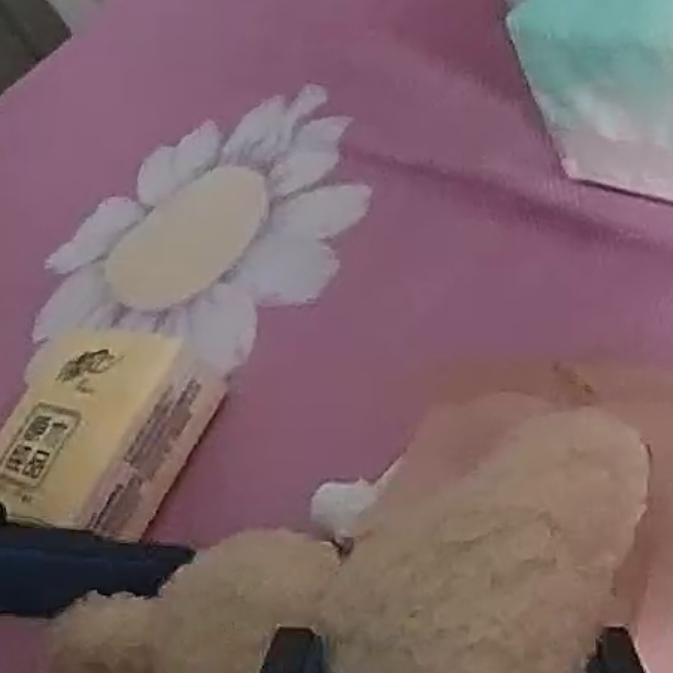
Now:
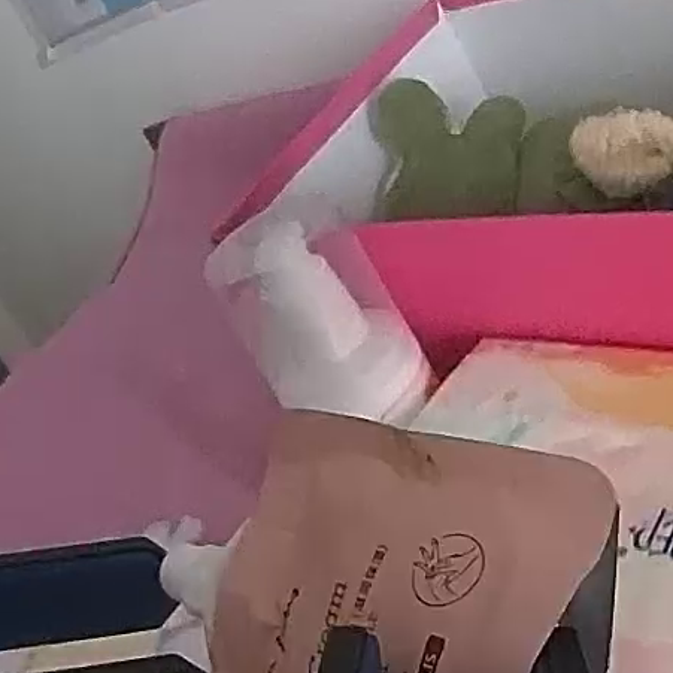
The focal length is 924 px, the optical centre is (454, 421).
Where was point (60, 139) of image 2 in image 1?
out of view
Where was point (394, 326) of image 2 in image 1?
out of view
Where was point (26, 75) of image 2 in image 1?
out of view
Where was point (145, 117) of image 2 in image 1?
out of view
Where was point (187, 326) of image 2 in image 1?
out of view
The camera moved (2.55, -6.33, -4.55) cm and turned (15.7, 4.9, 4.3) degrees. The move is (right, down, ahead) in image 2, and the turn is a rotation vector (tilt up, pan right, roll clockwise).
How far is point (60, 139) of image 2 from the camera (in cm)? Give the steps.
In image 1: out of view, so can't triangulate
Depth ≈ 87.7 cm
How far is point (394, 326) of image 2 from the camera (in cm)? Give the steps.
In image 1: out of view, so can't triangulate
Depth ≈ 26.5 cm
